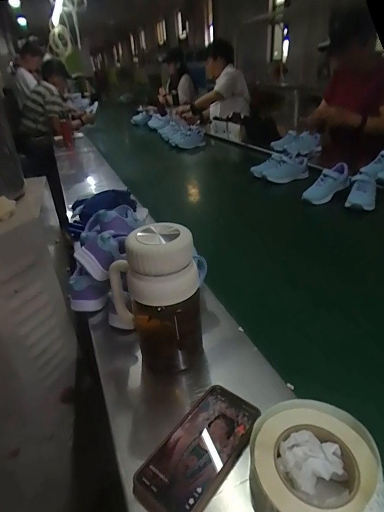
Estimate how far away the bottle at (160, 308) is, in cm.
49.4
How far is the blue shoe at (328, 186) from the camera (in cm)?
109.9
